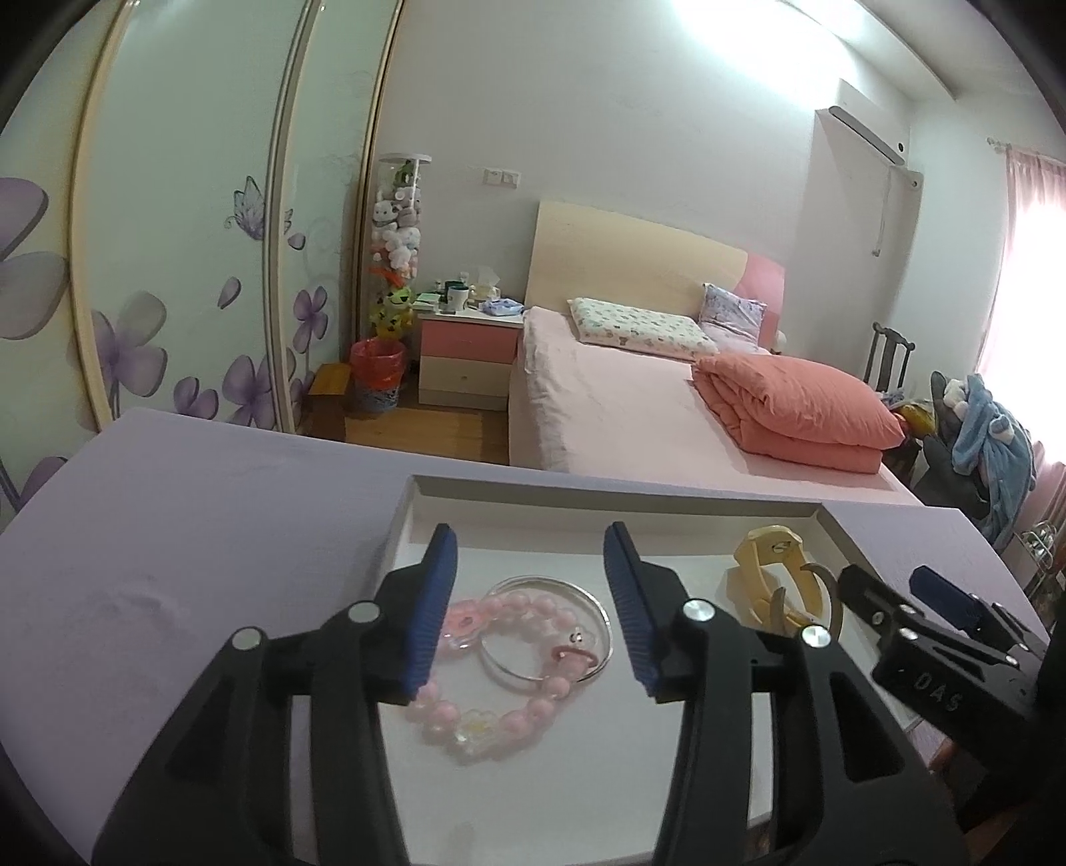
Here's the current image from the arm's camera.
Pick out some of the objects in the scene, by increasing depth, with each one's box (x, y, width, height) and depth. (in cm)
- pink bead bracelet: [410, 576, 201, 182]; 16.5 cm
- yellow hair claw clip: [734, 526, 108, 112]; 23.3 cm
- red folded quilt: [693, 354, 210, 120]; 98.6 cm
- bed: [509, 203, 411, 303]; 114.6 cm
- plush toy: [371, 201, 27, 41]; 159.2 cm
- pillow: [568, 298, 150, 62]; 165.5 cm
- red trash bin: [350, 337, 57, 76]; 167.4 cm
- plush toy: [396, 226, 25, 25]; 167.8 cm
- plush toy: [389, 246, 23, 29]; 170.1 cm
- plush toy: [384, 286, 30, 22]; 179.1 cm
- pillow: [699, 322, 71, 32]; 185.1 cm
- pillow: [699, 283, 68, 62]; 191.1 cm

